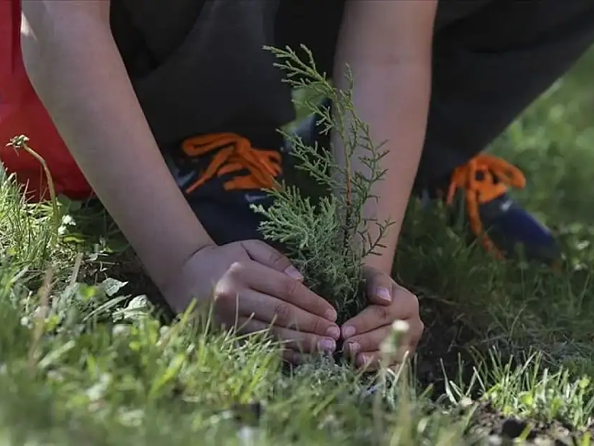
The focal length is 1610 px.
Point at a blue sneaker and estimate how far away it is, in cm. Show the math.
Position in the image: (500, 210)
Edges: (462, 165), (554, 267)
Size in pixels = √((554 − 462)² + (267 − 165)²) = 137 px
Real size ≈ 13.7 cm
Distance from the camera = focal length × real size / size in pixels = 1610 × 13.7 / 137 = 161.0 cm
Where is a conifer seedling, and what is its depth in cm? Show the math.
Position in the image: (344, 195)
Edges: (303, 46), (339, 319)
Size in pixels = √((339 − 303)² + (319 − 46)²) = 275 px
Real size ≈ 21.6 cm
Distance from the camera = focal length × real size / size in pixels = 1610 × 21.6 / 275 = 126.5 cm
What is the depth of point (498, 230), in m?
1.596
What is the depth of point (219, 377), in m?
1.153
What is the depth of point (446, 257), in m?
1.478
